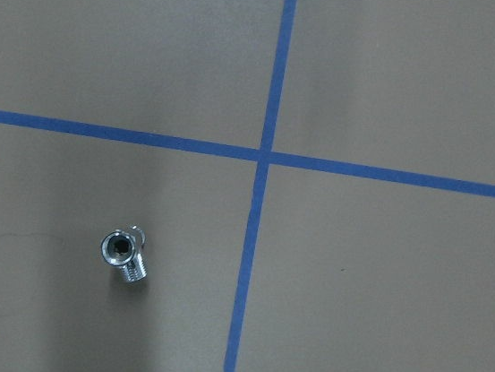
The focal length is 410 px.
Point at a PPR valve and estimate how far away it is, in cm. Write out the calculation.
Location: (123, 246)
Endpoints: (102, 254), (141, 253)
Apparent span = sqrt((141 - 102)^2 + (254 - 253)^2) = 39 px
True span: about 2.8 cm
Distance = focal length * true span / apparent span = 410 * 2.8 / 39 = 29.4 cm
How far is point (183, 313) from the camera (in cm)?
34.8
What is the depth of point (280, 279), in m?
0.349
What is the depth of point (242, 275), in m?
0.348
